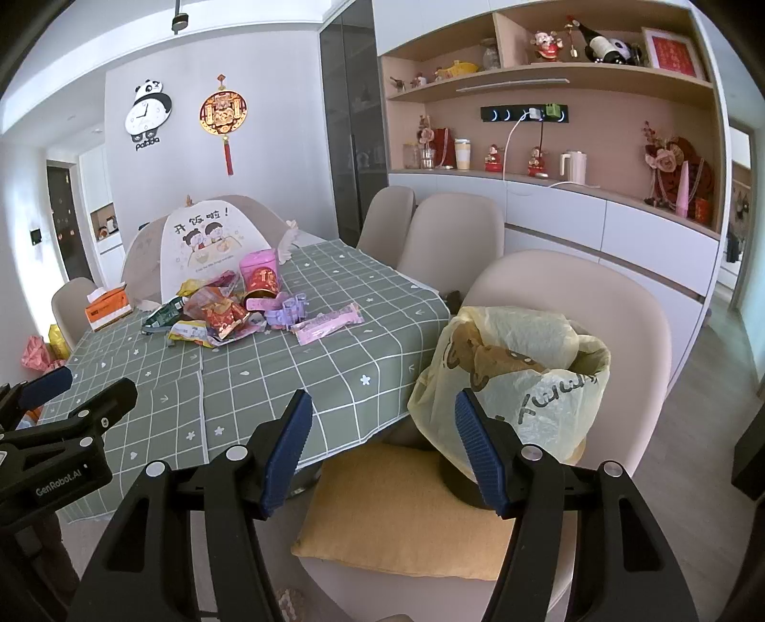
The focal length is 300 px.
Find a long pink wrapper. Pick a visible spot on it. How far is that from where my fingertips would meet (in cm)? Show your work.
Where the fingertips would meet: pixel (385, 403), depth ≈ 12.9 cm
Long pink wrapper: pixel (314, 329), depth ≈ 45.4 cm
Ahead = object depth − fingertip depth = 45.4 − 12.9 = 32.5 cm
Right of the fingertips ≈ -10.7 cm
Down from the fingertips ≈ -2.4 cm
Straight-line distance = √(ahead² + right² + down²) = √(32.5² + (-10.7)² + (-2.4)²) = 34.3 cm
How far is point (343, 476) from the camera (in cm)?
46.0
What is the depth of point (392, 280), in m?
0.638
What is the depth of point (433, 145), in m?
1.524
